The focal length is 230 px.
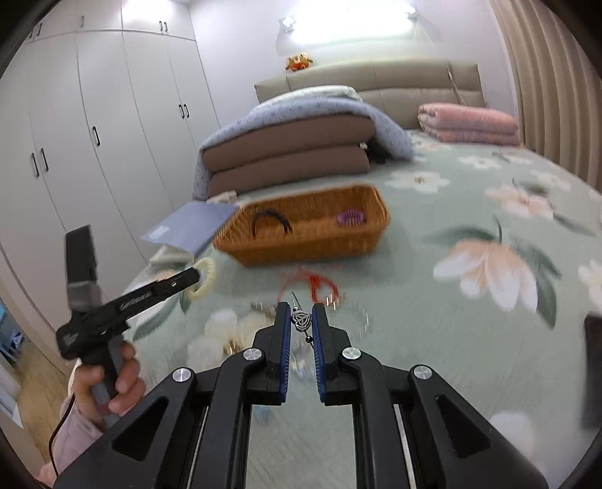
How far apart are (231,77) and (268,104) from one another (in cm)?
94.9

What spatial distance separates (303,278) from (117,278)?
116.5 cm

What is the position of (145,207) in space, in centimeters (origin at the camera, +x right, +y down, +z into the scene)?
(-94.5, -26.5, 116.4)

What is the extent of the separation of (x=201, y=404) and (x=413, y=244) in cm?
36.5

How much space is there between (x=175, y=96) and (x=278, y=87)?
2.701ft

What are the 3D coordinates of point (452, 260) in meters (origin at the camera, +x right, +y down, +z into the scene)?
(0.226, 0.015, 0.290)

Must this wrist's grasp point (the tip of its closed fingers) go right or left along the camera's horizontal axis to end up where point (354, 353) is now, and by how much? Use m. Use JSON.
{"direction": "right", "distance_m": 0.019}

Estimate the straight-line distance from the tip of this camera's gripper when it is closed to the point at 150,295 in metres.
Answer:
0.133

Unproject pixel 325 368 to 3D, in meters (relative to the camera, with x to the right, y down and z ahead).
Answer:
(0.009, 0.041, 0.074)

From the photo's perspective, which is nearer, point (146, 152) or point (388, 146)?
point (388, 146)

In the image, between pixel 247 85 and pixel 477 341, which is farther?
pixel 247 85

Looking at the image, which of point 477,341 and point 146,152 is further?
point 146,152

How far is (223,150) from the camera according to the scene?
74.4 centimetres

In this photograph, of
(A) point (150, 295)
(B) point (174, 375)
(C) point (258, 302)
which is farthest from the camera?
(C) point (258, 302)

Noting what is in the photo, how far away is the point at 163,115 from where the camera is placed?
48.45 inches

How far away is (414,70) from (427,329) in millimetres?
1866

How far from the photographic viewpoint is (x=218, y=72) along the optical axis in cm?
158.5

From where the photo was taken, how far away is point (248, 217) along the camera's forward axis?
48.9 centimetres

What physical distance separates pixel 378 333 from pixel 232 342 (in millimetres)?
177

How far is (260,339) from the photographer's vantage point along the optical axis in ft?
0.301

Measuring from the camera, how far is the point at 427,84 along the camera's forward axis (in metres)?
1.207

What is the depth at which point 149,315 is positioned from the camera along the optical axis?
0.349 m

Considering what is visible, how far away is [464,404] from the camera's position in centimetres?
4.5

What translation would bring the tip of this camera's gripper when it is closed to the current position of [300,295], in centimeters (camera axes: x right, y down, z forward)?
(0.0, 2.5, 18.8)

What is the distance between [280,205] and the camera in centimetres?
48.7

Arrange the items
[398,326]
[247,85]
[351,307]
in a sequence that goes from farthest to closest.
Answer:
[247,85], [351,307], [398,326]

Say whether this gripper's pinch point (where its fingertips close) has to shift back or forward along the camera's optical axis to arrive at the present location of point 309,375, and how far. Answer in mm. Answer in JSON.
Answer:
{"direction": "forward", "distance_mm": 83}
